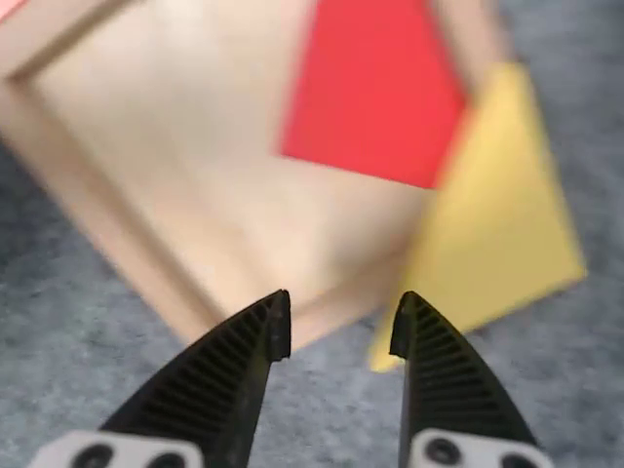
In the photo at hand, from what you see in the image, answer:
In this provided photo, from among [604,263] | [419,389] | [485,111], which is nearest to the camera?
[419,389]

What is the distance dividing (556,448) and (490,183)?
0.430ft

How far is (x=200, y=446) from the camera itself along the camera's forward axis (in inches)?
3.01

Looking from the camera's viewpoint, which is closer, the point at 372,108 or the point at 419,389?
the point at 419,389

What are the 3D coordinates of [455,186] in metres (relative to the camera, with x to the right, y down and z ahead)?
(0.050, -0.015, 0.150)

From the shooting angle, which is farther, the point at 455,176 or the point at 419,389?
the point at 455,176

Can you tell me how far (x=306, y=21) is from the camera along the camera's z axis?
14.4cm

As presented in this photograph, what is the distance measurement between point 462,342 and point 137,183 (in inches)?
4.67

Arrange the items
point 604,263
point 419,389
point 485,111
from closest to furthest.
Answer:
point 419,389 → point 485,111 → point 604,263

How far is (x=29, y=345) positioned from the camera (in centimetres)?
16.8

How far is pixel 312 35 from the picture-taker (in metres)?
0.14

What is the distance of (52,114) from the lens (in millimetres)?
151

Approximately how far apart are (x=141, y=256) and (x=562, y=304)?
160mm

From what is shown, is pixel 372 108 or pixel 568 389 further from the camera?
pixel 568 389

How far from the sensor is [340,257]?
166 millimetres

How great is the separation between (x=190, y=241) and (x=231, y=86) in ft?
0.18

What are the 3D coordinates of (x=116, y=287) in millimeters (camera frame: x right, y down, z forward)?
(-70, 21, 163)

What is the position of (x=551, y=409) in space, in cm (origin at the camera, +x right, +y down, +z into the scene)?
(10.4, 7.6, 18.8)

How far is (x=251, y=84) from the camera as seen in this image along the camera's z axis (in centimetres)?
15.0

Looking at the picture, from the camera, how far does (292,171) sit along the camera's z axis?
155 millimetres

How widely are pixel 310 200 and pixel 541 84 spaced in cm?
8.6

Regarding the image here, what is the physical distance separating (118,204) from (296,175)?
0.07 metres

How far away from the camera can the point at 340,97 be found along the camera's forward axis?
0.495 ft
